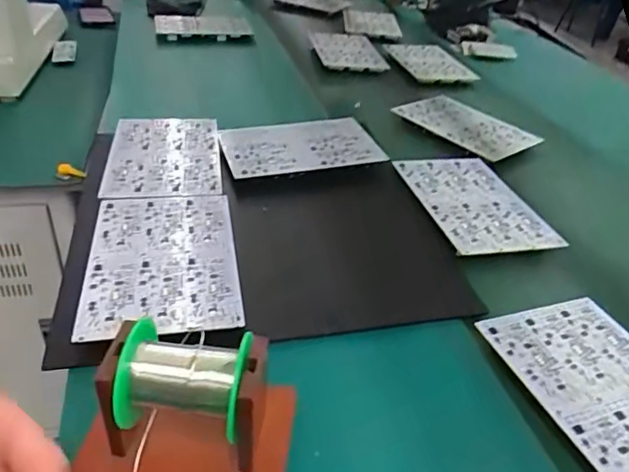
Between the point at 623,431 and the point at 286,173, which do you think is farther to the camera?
the point at 286,173

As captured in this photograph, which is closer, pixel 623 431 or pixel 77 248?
pixel 623 431

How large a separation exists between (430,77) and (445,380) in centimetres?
69.6

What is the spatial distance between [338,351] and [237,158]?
317 millimetres

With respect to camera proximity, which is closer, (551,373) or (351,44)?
(551,373)

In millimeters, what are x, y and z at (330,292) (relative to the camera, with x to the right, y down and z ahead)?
(20, 72, 660)

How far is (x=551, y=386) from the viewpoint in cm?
42.0

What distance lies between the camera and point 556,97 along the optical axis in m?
1.101

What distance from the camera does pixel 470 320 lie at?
0.476 meters

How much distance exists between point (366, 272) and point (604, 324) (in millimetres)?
271

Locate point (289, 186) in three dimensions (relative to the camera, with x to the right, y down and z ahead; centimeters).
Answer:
(-3.1, -6.2, 64.9)

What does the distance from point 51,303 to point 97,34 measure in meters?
0.739

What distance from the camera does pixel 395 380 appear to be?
432 millimetres

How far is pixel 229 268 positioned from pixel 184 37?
29.40 inches

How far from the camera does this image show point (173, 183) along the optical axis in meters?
0.607

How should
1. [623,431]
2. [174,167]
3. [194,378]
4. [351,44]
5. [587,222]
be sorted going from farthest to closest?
1. [351,44]
2. [587,222]
3. [174,167]
4. [623,431]
5. [194,378]

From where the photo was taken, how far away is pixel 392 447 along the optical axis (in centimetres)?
41.7

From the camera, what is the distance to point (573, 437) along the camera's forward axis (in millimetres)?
384

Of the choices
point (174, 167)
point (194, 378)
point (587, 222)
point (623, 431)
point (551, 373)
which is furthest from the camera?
point (587, 222)

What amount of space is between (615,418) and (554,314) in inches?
4.42

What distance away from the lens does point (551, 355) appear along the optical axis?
447mm

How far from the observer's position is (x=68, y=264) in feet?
2.646

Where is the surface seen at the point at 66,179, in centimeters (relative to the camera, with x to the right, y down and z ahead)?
(-33.8, -7.6, 70.8)
